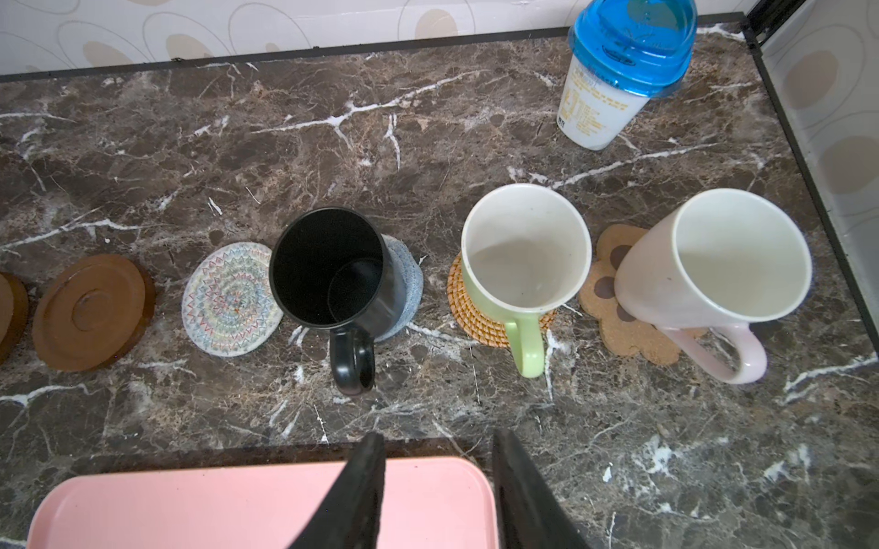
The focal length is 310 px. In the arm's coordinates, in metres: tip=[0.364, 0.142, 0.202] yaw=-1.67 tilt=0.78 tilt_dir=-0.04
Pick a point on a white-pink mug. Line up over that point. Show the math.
White-pink mug: at (714, 255)
Spot straight below the gripper: (452, 404)
Error right in the image ≈ 0.207 m
Error up in the image ≈ 0.107 m
Image right, in the arm's axes = (cos(yaw), sin(yaw)) = (cos(-1.67), sin(-1.67)) = (-0.099, -0.995)
Image up, in the arm's axes = (-sin(yaw), cos(yaw)) = (0.995, -0.099)
Move = error right * image right + error up * image up = 0.207 * (-0.099, -0.995) + 0.107 * (0.995, -0.099) = (0.086, -0.217) m
New position = tip + move = (0.364, 0.142) + (0.086, -0.217) = (0.450, -0.075) m
Distance to move = sqrt(0.086^2 + (-0.217)^2) = 0.233 m
Lined up to begin with (within 0.02 m)? 0.233 >= 0.02, so no
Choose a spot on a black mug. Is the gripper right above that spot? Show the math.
Black mug: at (328, 270)
Spot straight below the gripper: (452, 404)
Error right in the image ≈ -0.112 m
Error up in the image ≈ 0.109 m
Image right, in the arm's axes = (cos(yaw), sin(yaw)) = (cos(-1.67), sin(-1.67)) = (-0.099, -0.995)
Image up, in the arm's axes = (-sin(yaw), cos(yaw)) = (0.995, -0.099)
Move = error right * image right + error up * image up = -0.112 * (-0.099, -0.995) + 0.109 * (0.995, -0.099) = (0.120, 0.101) m
New position = tip + move = (0.364, 0.142) + (0.120, 0.101) = (0.484, 0.243) m
Distance to move = sqrt(0.120^2 + 0.101^2) = 0.157 m
Lined up (within 0.02 m)? 0.157 >= 0.02, so no
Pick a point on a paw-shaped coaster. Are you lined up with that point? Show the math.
Paw-shaped coaster: at (604, 284)
Spot straight below the gripper: (452, 404)
Error right in the image ≈ 0.146 m
Error up in the image ≈ 0.101 m
Image right, in the arm's axes = (cos(yaw), sin(yaw)) = (cos(-1.67), sin(-1.67)) = (-0.099, -0.995)
Image up, in the arm's axes = (-sin(yaw), cos(yaw)) = (0.995, -0.099)
Move = error right * image right + error up * image up = 0.146 * (-0.099, -0.995) + 0.101 * (0.995, -0.099) = (0.086, -0.155) m
New position = tip + move = (0.364, 0.142) + (0.086, -0.155) = (0.450, -0.013) m
Distance to move = sqrt(0.086^2 + (-0.155)^2) = 0.177 m
Lined up (within 0.02 m)? 0.177 >= 0.02, so no
